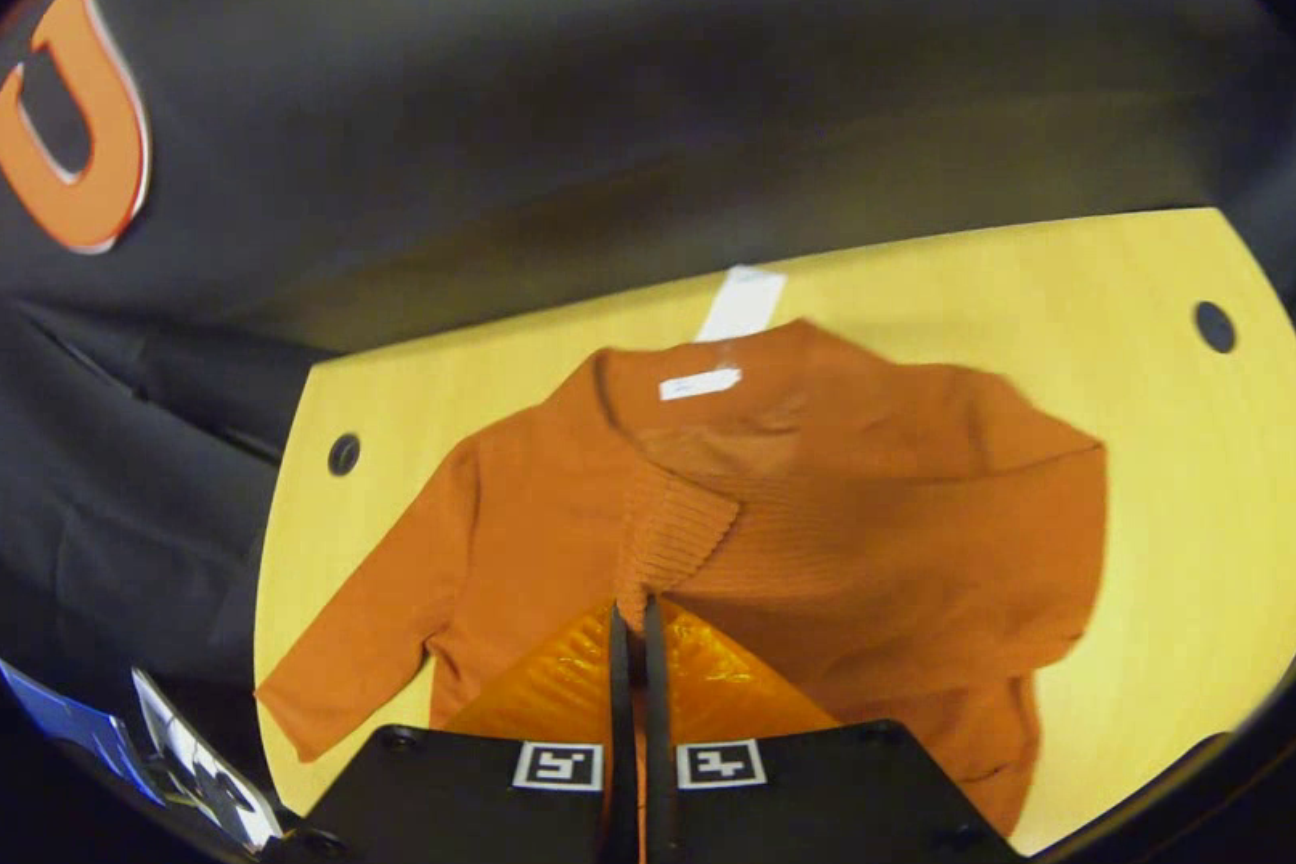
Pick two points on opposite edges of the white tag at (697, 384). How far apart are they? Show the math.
Actual size ≈ 6.2 cm
Edges: (659, 393), (739, 375)
Size in pixels = sqrt((739 - 659)^2 + (393 - 375)^2) = 82 px
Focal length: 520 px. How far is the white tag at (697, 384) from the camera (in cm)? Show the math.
Depth = focal length * actual size / size in pixels = 520 * 6.2 / 82 = 39.3 cm
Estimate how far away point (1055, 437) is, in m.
0.249
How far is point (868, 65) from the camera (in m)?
0.203
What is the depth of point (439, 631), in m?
0.337
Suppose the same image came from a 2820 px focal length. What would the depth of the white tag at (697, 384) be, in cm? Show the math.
Depth = focal length * actual size / size in pixels = 2820 * 6.2 / 82 = 213.2 cm
